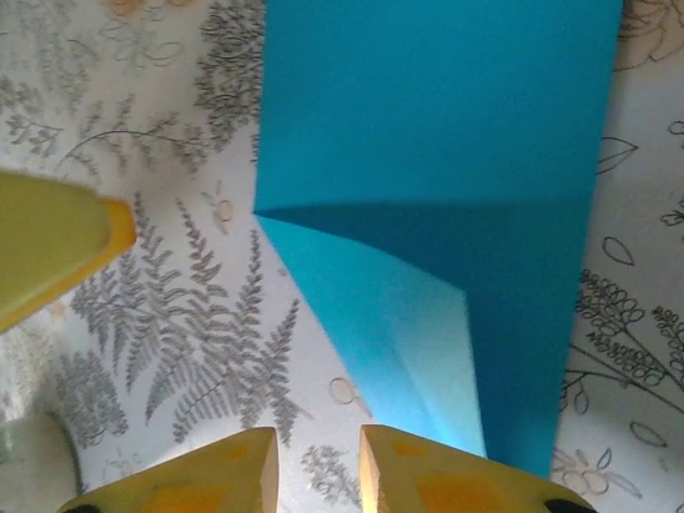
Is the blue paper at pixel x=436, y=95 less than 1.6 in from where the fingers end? no
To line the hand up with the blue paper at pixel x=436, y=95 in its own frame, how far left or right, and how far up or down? right by 1.1 in / up by 2.3 in
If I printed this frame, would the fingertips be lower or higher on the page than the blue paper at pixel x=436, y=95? lower
